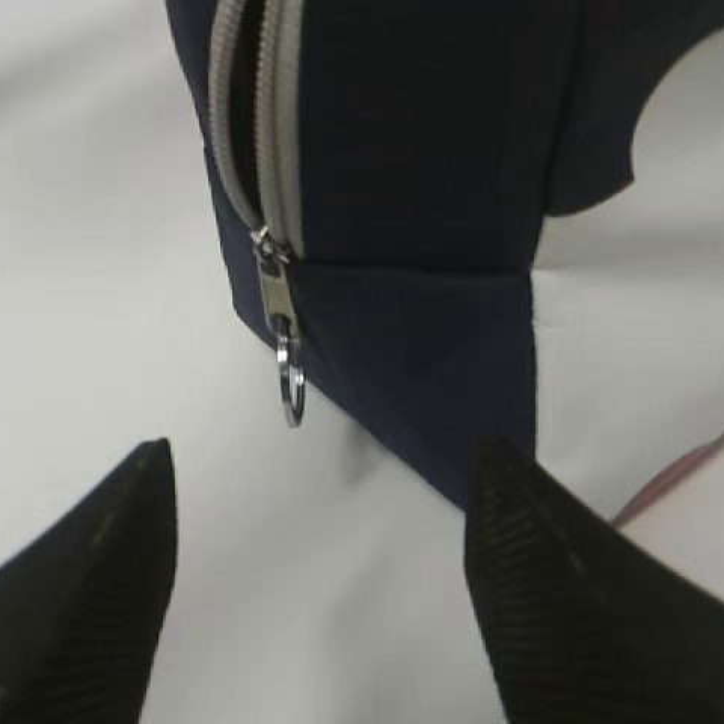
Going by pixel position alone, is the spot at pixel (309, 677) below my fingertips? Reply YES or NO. YES
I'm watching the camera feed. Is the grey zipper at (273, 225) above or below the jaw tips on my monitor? Above
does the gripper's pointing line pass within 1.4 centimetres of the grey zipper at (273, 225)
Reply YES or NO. NO
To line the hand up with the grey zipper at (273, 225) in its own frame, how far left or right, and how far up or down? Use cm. 0.8 centimetres to the left and 2.9 centimetres up
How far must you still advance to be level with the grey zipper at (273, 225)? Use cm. Approx. 5.3 centimetres
